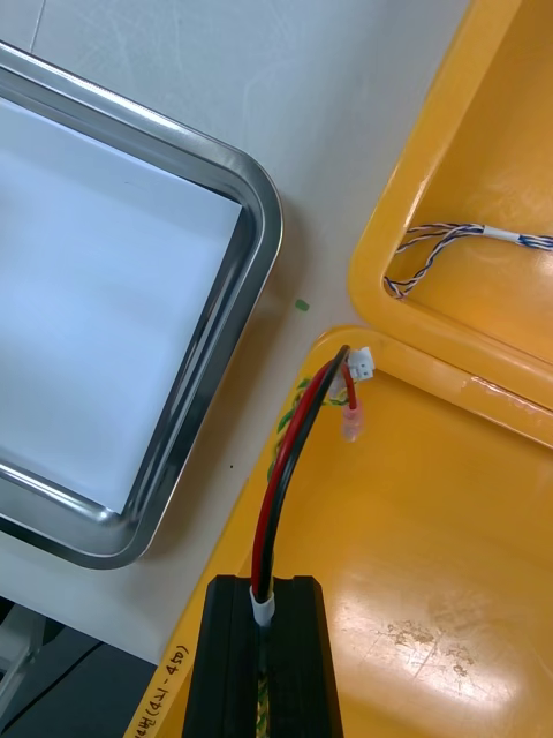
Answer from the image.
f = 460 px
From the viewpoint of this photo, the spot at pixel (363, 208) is 249 millimeters away.
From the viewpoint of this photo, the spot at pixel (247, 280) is 233 millimeters away.
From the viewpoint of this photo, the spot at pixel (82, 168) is 253 millimeters away.
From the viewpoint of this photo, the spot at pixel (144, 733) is 258 millimeters away.
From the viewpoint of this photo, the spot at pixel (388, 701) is 316 millimeters away.
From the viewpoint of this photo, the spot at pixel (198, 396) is 251 millimeters away.
